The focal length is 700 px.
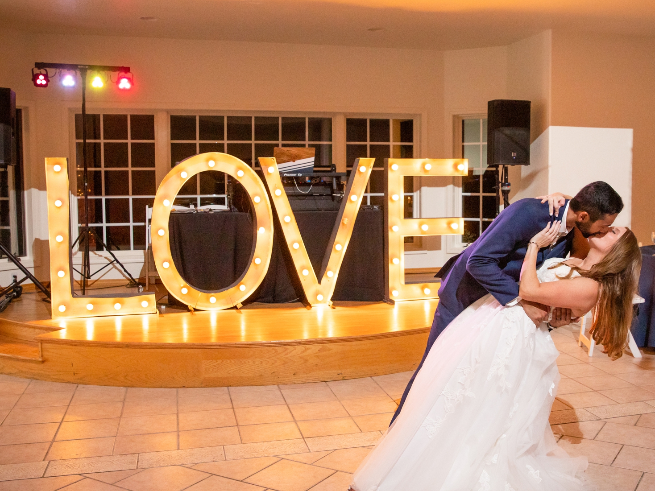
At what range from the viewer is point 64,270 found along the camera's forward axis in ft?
19.6

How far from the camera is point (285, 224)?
6128mm

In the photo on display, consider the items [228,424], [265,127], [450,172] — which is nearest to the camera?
[228,424]

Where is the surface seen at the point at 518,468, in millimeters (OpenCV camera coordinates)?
(821, 960, 2941)

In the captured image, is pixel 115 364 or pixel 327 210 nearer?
pixel 115 364

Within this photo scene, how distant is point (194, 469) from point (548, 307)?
2.02m

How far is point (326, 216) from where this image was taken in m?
6.67

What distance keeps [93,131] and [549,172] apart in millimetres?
5305

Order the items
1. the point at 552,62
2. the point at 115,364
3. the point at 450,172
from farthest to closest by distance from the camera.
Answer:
the point at 552,62, the point at 450,172, the point at 115,364

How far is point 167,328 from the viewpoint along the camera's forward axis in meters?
5.61

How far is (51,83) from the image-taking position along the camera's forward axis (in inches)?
316

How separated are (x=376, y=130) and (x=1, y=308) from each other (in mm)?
4723

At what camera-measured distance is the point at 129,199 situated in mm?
8621

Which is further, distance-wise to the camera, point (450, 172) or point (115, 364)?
point (450, 172)

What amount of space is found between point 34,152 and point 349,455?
19.0 ft

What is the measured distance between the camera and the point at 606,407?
443 cm

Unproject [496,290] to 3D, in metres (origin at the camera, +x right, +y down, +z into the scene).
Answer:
(0.70, 0.19, 2.84)

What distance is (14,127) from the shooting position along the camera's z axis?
7393 millimetres

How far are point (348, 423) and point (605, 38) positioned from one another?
5523mm

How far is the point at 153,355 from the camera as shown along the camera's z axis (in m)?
5.11

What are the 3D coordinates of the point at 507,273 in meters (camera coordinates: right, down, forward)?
(0.80, 0.12, 3.02)

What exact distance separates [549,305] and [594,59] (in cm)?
556

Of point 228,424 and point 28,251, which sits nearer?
point 228,424
